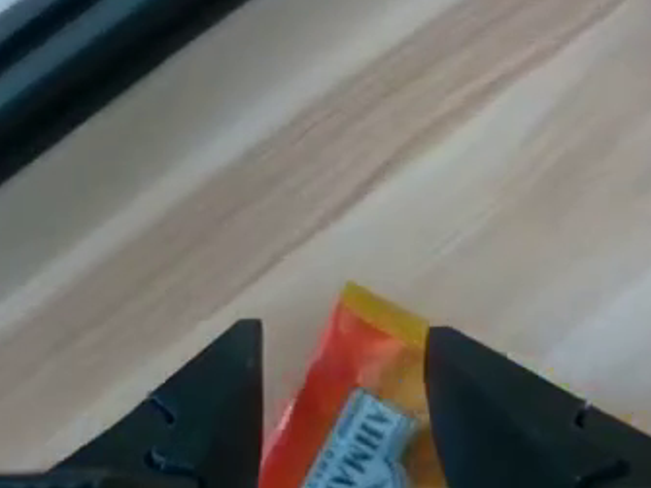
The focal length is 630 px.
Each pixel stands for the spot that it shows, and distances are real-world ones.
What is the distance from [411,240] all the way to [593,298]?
0.036 meters

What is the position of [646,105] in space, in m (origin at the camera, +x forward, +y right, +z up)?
(0.128, 0.064, 0.028)

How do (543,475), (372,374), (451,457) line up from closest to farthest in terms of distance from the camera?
1. (543,475)
2. (451,457)
3. (372,374)

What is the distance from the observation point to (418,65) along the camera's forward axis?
134 mm

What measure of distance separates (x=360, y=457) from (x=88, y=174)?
0.268 feet

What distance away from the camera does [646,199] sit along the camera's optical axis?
0.124 m

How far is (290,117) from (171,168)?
0.090 feet

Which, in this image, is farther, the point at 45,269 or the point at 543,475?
the point at 45,269

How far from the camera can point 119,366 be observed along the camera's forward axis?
0.408 ft

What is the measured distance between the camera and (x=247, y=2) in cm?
14.0

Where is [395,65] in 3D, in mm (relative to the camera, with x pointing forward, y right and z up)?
(134, 15, 38)

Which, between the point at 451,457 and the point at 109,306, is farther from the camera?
the point at 109,306

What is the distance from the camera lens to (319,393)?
0.385 ft

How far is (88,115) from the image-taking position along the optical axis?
0.137 m

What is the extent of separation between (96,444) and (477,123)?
97 millimetres

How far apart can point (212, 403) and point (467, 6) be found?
4.06 inches

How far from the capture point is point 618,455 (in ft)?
0.215

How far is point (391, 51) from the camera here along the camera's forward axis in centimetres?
13.5

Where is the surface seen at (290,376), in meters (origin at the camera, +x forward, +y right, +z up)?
(0.121, -0.007, -0.025)

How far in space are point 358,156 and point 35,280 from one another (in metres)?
0.073

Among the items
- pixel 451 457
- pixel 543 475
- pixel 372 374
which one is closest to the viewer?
pixel 543 475

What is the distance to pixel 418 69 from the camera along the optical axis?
134 mm

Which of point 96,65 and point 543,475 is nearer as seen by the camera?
point 543,475
